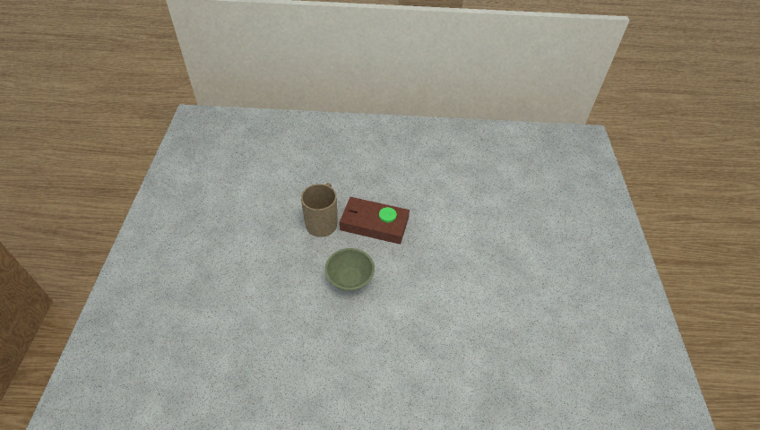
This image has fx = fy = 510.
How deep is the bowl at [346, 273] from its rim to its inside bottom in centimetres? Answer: 3.1
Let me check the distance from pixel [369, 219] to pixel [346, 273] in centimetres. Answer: 13.6
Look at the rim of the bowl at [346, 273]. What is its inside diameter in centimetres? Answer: 9.0
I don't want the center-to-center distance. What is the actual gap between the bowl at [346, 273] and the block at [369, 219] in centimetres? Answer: 6.2
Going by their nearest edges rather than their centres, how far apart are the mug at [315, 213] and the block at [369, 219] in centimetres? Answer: 0.8
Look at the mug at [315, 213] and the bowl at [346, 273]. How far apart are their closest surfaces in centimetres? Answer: 6.8
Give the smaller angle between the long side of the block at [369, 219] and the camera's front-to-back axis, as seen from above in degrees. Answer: 77
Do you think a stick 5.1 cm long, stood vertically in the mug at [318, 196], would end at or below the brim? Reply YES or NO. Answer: YES.
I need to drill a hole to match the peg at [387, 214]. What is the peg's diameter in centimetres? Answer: 3.8
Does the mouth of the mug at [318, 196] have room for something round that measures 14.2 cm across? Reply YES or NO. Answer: NO.
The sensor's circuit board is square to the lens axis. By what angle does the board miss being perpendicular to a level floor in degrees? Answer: 50
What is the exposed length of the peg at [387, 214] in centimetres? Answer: 0.6
